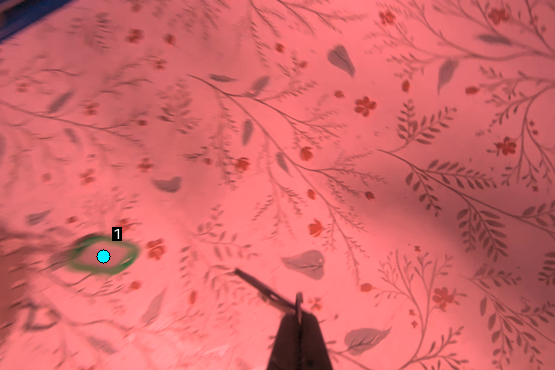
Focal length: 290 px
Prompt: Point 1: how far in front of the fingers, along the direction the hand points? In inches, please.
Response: 4.9

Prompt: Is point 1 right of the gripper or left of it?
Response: left

